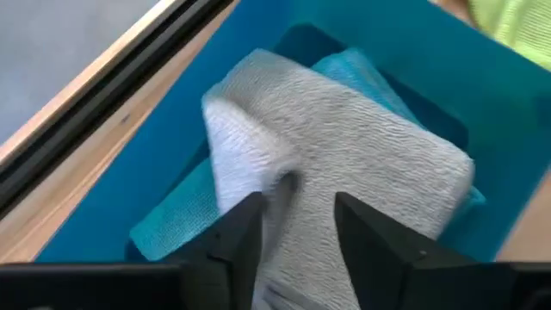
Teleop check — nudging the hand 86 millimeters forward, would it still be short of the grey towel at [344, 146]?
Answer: no
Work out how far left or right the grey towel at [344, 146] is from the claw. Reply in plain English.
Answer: Approximately 28 millimeters right.
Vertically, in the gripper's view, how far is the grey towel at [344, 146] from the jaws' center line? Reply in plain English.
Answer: Estimate: 7 millimeters up.
